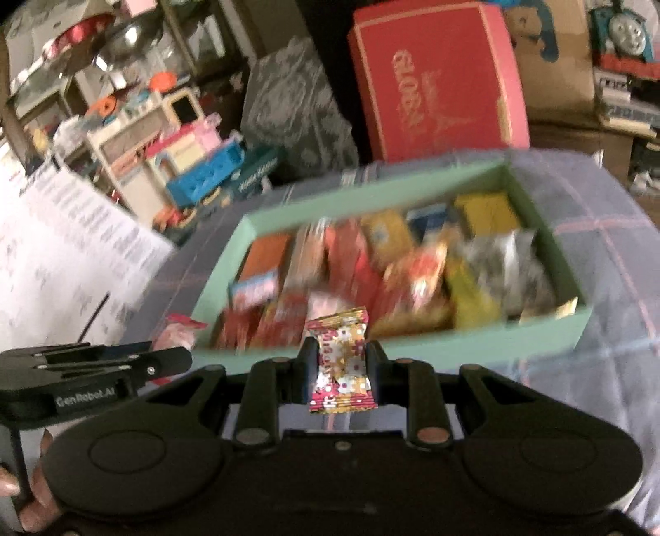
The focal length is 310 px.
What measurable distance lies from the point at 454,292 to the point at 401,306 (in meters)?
0.05

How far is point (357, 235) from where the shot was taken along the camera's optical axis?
0.38 metres

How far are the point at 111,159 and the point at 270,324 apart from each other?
0.84 meters

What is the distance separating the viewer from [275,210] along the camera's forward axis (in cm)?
43.5

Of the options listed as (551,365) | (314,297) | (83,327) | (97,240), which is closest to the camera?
(551,365)

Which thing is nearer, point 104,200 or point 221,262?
point 221,262

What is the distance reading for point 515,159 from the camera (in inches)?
17.22

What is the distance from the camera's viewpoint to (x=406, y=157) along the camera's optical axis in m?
0.62

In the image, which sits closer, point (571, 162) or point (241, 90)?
point (571, 162)

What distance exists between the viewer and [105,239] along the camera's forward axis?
1.852 ft

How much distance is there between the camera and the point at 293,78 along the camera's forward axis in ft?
3.14

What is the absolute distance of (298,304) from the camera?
1.064 feet

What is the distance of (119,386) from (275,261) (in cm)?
29.4

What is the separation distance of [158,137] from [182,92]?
8.14 inches

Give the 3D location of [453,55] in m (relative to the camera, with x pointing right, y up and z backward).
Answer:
(0.222, 0.432, -0.467)

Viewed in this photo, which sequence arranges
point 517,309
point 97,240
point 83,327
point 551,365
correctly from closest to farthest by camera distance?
point 551,365 → point 517,309 → point 83,327 → point 97,240

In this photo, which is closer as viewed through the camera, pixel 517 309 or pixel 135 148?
pixel 517 309

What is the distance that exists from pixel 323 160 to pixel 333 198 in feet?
2.34

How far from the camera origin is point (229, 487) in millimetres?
40

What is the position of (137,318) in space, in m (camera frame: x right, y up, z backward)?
(-0.368, -0.084, -0.459)

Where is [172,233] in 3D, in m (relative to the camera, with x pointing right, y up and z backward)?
(-0.497, 0.114, -0.794)

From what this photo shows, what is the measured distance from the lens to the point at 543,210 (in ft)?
1.08

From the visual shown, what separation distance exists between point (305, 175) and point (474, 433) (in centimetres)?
119.7
